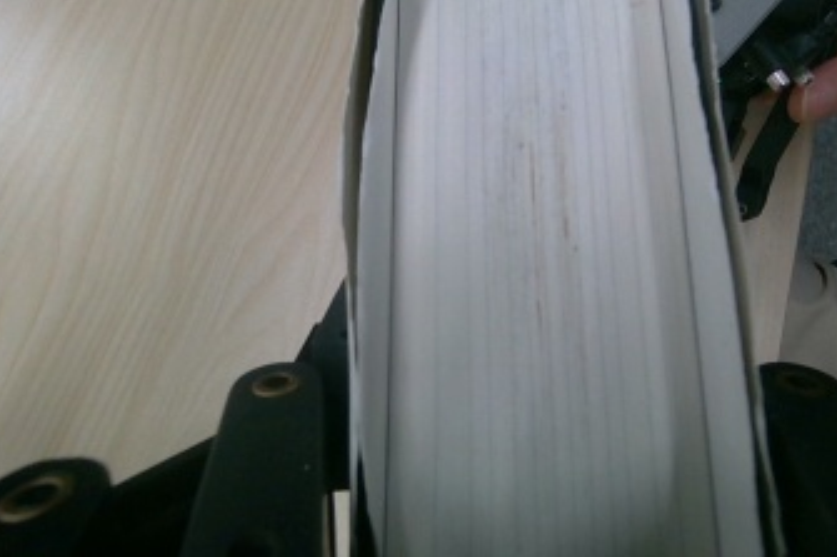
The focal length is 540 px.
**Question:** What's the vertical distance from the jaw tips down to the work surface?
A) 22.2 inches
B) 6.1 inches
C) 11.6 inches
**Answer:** B

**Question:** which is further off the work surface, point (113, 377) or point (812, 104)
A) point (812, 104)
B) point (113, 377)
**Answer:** A

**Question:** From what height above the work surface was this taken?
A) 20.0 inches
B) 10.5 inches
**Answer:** B

